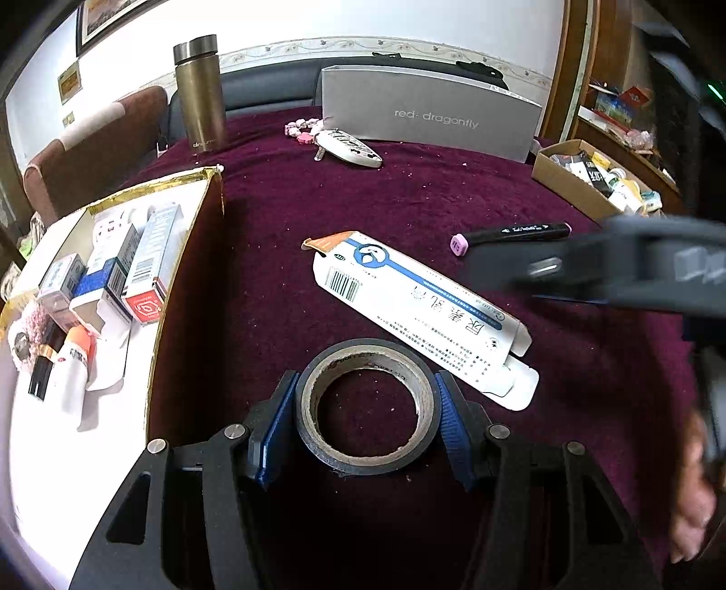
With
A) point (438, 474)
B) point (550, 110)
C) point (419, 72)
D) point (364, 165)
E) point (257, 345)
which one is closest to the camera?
point (438, 474)

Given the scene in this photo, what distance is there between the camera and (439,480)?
0.099 m

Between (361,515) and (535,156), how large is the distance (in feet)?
1.527

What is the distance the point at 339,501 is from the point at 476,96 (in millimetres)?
396

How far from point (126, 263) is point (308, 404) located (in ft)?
0.521

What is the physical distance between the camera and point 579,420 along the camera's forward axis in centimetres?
11.1

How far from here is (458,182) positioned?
0.255m

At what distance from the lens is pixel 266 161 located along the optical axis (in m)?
0.274

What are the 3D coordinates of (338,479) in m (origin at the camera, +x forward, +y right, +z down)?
(0.099, -0.011, 0.071)

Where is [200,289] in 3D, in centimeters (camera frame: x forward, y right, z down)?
(14.4, -9.6, -1.0)

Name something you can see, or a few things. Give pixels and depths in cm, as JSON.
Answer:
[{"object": "bronze thermos", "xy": [200, 95], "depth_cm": 24.5}, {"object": "dark red velvet cloth", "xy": [363, 208], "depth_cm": 21.4}, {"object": "grey box", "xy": [426, 114], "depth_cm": 27.5}]

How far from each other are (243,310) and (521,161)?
39.6cm

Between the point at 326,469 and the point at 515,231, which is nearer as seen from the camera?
the point at 326,469

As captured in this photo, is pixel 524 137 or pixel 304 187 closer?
pixel 304 187

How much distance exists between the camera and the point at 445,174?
0.267 metres

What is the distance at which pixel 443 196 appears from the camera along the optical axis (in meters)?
0.234

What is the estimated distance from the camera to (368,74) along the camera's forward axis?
235 mm

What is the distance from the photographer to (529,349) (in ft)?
0.457
